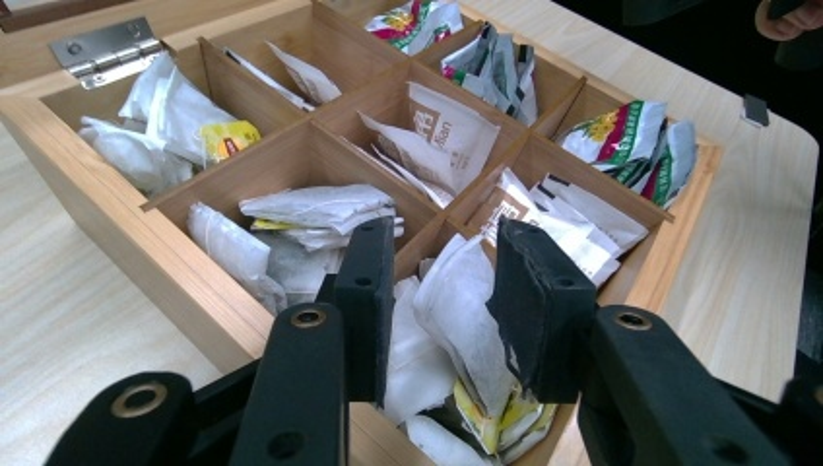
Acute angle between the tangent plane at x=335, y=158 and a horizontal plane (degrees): 81
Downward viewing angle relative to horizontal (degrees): 52
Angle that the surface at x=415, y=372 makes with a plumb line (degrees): 87
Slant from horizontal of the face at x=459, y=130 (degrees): 76
